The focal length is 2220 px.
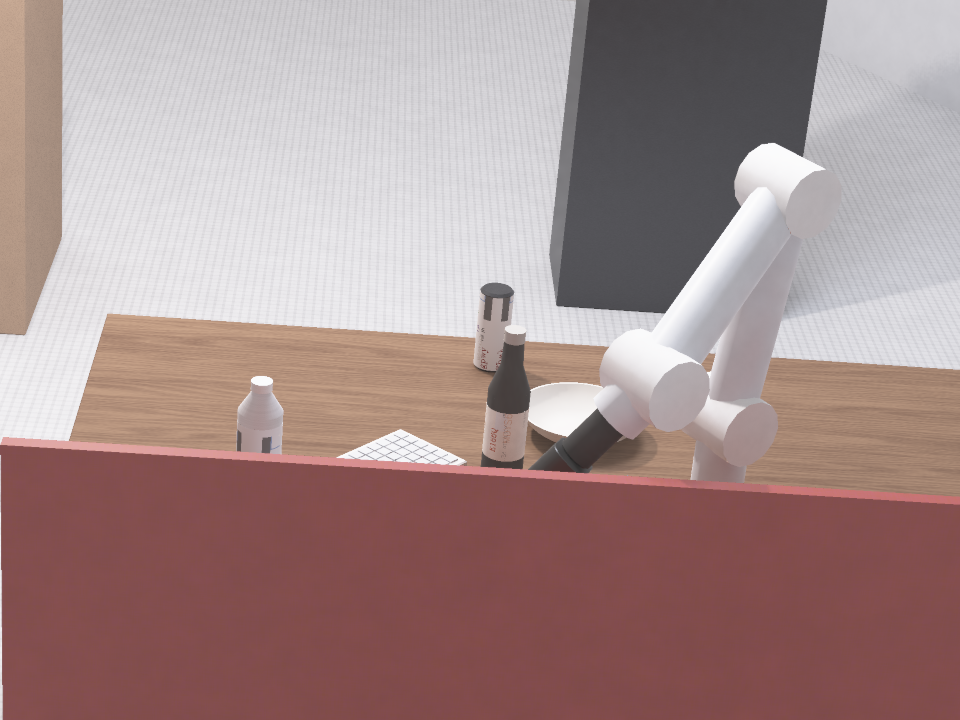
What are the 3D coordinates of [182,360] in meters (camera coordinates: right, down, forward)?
(-0.458, 0.001, 3.424)

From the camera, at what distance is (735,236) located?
9.172 ft

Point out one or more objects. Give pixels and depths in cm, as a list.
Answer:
- bottle (260, 419): 304.0 cm

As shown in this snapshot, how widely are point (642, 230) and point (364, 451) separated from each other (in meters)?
2.126

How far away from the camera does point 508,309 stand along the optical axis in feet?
11.274

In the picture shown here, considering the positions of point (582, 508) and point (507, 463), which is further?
point (507, 463)

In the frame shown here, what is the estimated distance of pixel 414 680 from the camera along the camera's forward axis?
2751mm

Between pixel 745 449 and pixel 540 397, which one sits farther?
pixel 540 397

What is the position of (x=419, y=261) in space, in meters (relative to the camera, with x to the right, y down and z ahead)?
(-0.148, -0.241, 5.435)

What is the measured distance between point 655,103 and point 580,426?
2392mm

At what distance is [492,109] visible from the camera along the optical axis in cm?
650.8

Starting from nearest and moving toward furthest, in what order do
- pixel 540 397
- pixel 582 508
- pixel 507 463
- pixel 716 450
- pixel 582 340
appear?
pixel 582 508
pixel 716 450
pixel 507 463
pixel 540 397
pixel 582 340

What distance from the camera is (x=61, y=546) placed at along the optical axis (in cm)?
265.6

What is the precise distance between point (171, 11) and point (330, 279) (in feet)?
6.995

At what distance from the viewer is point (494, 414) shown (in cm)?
310.4

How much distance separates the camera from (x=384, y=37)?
704.9 cm

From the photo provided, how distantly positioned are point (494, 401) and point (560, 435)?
0.164 metres

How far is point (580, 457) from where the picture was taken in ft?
9.046
